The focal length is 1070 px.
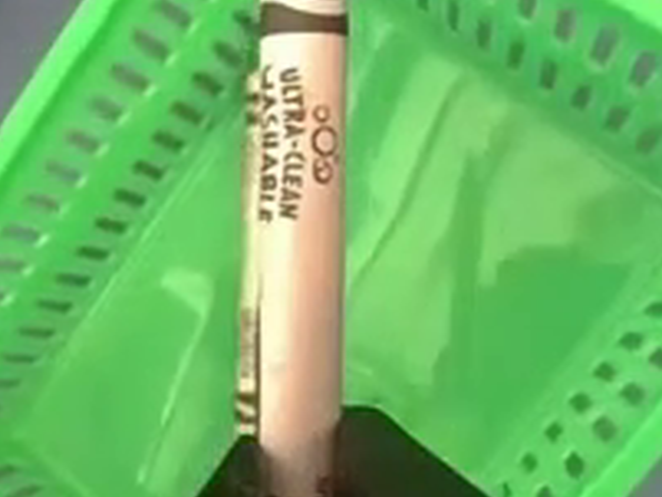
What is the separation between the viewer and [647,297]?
0.204m

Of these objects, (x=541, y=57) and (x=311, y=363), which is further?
(x=541, y=57)

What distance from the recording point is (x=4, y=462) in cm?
22.2

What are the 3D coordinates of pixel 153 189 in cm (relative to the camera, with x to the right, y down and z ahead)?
(-3.8, -1.2, 22.0)

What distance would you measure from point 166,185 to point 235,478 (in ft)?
0.459

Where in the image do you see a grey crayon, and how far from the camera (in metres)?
(288, 218), 0.095 metres

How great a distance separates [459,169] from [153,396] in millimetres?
79

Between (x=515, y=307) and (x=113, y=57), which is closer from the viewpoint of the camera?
(x=113, y=57)

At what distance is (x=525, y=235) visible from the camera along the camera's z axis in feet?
0.706

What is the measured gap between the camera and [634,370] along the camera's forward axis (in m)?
0.180

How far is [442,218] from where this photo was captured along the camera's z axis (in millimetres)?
218

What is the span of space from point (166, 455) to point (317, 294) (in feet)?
0.457

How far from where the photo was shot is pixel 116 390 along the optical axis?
228 millimetres

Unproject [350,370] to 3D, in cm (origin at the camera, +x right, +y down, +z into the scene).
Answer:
(0.3, 2.5, 22.0)

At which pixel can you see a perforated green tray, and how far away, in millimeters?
[558, 189], 214 millimeters

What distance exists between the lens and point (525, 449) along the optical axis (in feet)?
0.683

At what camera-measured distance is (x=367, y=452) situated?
0.096 m

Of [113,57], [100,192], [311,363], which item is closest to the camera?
[311,363]

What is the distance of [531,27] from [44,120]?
0.083m
